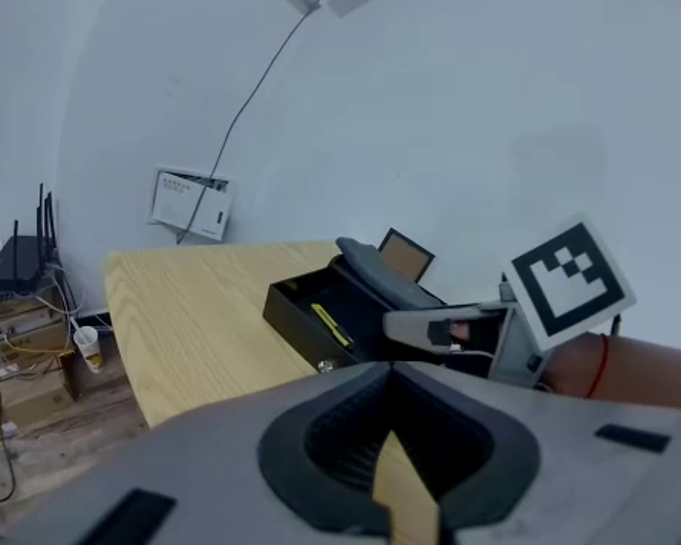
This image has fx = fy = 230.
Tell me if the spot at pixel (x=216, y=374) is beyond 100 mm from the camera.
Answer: yes
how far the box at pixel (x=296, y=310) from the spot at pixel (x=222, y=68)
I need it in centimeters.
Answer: about 87 cm
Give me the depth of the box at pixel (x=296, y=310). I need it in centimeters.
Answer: about 28 cm
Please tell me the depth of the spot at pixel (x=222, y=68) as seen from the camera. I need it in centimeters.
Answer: about 59 cm
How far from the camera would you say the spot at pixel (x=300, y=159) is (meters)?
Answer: about 0.79 m
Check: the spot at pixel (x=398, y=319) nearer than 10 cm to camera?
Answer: no
